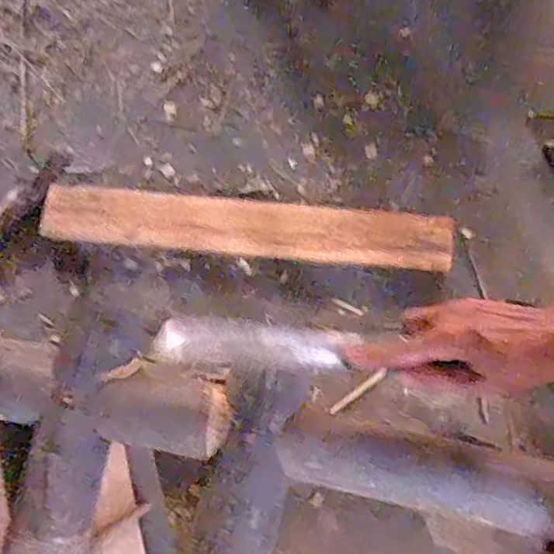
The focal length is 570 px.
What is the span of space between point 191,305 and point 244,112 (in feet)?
1.423

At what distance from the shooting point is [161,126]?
1240 mm

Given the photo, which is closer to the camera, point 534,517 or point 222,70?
point 534,517

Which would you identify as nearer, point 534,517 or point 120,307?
point 534,517

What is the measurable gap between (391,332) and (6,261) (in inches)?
31.01

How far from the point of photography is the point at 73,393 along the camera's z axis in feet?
1.668

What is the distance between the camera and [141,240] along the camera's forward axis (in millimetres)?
1141

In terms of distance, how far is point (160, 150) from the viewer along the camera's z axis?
4.004ft

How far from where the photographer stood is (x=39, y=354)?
54.7 cm

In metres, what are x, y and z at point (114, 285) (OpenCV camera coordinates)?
(-0.328, 0.018, 1.149)

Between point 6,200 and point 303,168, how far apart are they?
61.3 cm

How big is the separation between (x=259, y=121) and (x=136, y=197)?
0.304m

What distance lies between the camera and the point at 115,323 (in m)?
1.135

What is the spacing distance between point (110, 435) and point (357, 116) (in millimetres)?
876

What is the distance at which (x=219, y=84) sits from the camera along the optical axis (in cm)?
125.5

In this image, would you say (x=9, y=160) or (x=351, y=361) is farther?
(x=9, y=160)

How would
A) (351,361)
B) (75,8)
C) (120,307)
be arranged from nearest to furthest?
1. (351,361)
2. (120,307)
3. (75,8)

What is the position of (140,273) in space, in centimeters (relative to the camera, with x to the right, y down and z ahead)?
(-27.4, -0.7, 114.6)

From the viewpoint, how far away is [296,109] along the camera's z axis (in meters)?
1.207

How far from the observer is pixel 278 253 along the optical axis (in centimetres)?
112.0

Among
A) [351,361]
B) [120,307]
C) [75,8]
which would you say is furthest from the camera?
[75,8]

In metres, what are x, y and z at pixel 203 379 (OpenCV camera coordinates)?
(-0.066, 0.092, 0.516)

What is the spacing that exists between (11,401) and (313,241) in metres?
0.701
